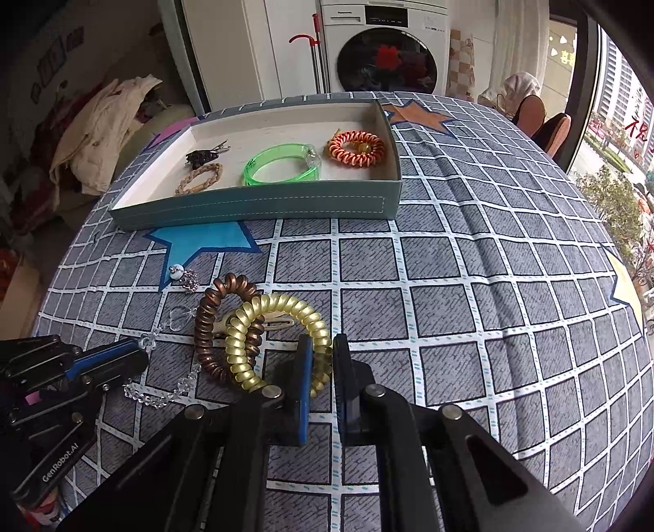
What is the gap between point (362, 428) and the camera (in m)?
0.068

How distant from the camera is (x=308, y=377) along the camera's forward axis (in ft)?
0.297

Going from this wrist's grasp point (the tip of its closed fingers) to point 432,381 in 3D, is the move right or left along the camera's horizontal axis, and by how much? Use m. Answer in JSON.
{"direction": "right", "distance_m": 0.059}

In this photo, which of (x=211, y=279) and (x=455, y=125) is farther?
(x=455, y=125)

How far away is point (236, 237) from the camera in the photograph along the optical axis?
0.190 metres

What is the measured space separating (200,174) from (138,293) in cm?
15.7

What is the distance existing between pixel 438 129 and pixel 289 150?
0.221m

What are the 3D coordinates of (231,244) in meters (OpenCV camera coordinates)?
(-0.069, -0.027, 0.186)

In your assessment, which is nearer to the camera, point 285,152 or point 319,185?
point 319,185

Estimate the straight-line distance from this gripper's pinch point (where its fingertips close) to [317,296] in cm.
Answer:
3.6

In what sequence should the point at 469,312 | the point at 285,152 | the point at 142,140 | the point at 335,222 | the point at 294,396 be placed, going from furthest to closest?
the point at 142,140 → the point at 285,152 → the point at 335,222 → the point at 469,312 → the point at 294,396

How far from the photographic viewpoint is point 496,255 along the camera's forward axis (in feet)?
0.507

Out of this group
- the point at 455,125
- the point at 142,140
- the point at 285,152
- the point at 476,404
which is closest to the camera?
the point at 476,404

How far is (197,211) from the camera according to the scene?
0.191m

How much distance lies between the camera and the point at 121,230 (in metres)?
0.226

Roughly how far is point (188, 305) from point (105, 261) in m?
0.154

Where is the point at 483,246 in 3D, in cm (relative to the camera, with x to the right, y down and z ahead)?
(12.5, -2.5, 16.1)

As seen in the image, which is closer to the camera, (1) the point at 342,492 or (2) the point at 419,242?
(1) the point at 342,492

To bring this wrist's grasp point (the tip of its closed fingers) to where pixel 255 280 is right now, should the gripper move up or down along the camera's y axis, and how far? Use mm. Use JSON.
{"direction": "up", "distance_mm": 36}

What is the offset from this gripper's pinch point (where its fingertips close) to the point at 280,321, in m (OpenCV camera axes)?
(-0.024, -0.012, 0.017)

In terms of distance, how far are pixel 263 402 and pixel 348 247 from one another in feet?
0.401

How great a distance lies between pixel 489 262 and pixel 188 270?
22.7cm

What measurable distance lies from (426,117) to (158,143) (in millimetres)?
510

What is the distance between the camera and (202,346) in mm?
124

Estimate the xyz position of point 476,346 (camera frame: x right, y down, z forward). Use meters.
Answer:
(0.092, 0.039, 0.124)

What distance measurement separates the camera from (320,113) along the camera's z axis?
291 millimetres

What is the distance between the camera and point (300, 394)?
0.080m
